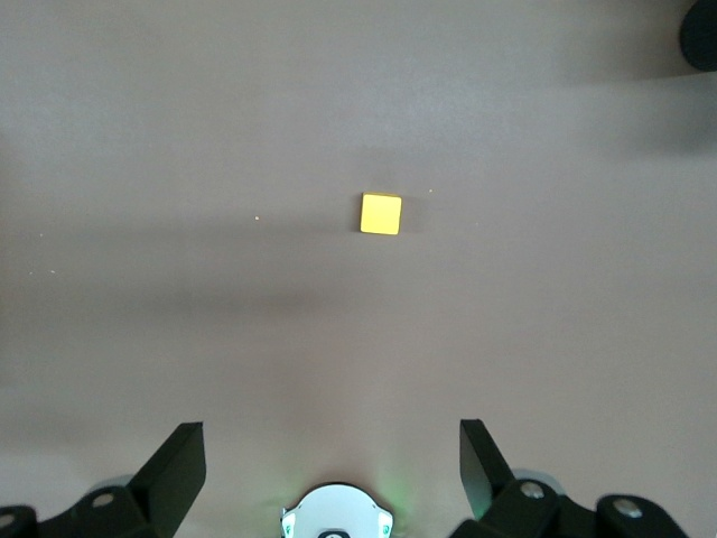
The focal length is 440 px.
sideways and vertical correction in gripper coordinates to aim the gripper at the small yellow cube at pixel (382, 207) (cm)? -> 4.3cm right, 9.4cm up
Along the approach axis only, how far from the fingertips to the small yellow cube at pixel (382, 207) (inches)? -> Approximately 16.5in
